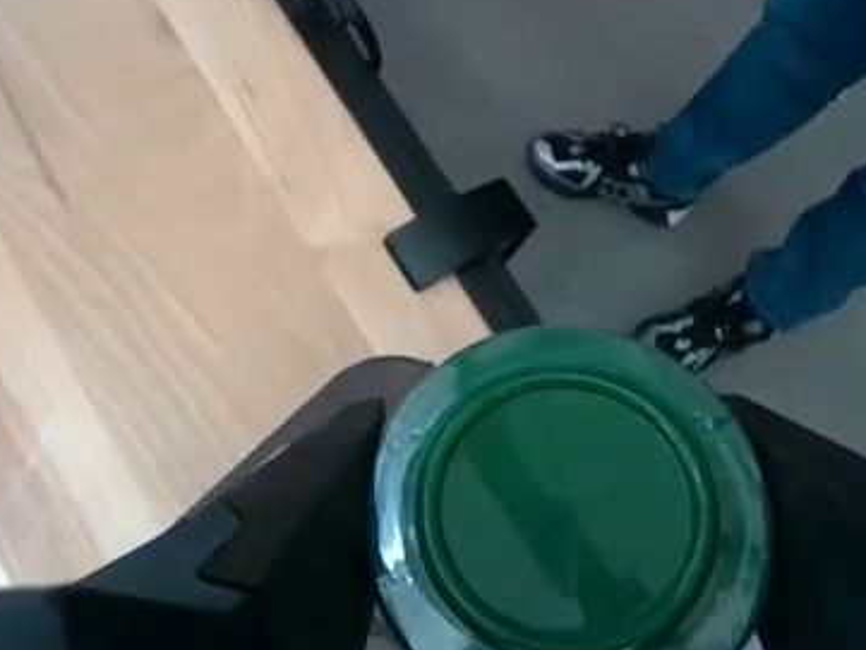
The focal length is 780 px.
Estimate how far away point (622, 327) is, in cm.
124.7
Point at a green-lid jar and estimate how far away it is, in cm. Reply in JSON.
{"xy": [569, 514], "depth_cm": 8.2}
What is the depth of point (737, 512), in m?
0.082
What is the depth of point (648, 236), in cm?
130.9
